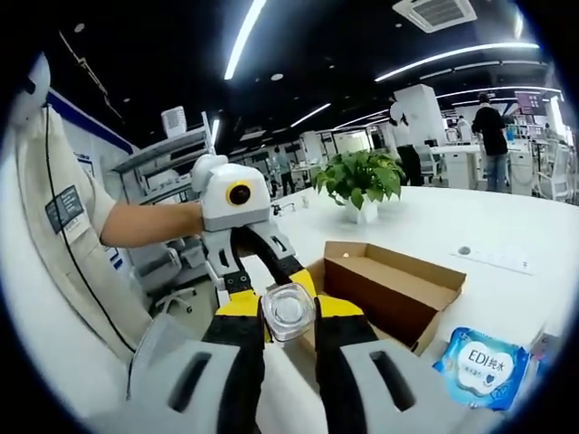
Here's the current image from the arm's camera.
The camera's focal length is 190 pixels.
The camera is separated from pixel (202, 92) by 251.0 centimetres.
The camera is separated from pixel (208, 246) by 18.2 centimetres.
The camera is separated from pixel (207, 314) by 156.0 centimetres.
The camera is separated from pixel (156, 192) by 203.9 centimetres.
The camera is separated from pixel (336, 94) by 412.0 centimetres.
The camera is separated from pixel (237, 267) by 16.5 centimetres.
